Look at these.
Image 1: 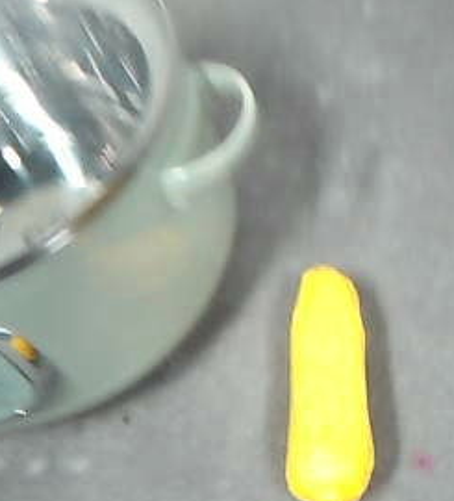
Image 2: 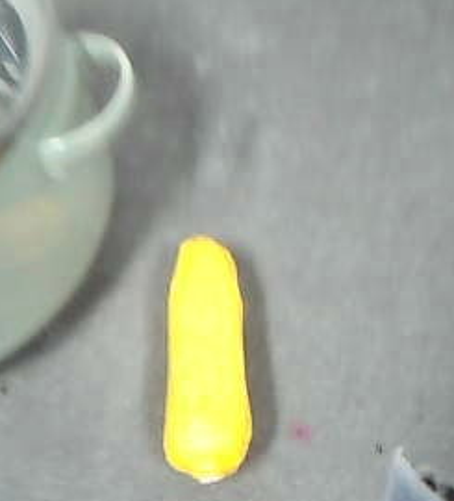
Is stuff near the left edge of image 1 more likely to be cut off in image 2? Yes
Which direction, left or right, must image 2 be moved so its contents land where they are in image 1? Right
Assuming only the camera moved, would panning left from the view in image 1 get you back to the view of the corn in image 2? No
